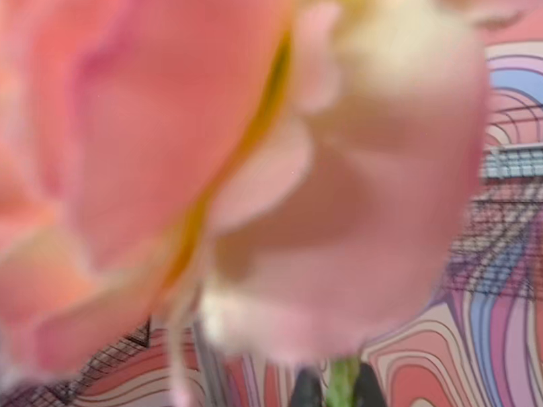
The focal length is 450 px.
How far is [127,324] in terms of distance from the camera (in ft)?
0.252

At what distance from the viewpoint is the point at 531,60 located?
0.483 meters

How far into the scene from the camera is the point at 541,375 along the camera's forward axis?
0.583m

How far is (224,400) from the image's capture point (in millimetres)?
1011

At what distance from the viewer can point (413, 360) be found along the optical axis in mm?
707

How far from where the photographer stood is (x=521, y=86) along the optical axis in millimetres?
498

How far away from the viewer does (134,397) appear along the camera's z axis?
0.896 m
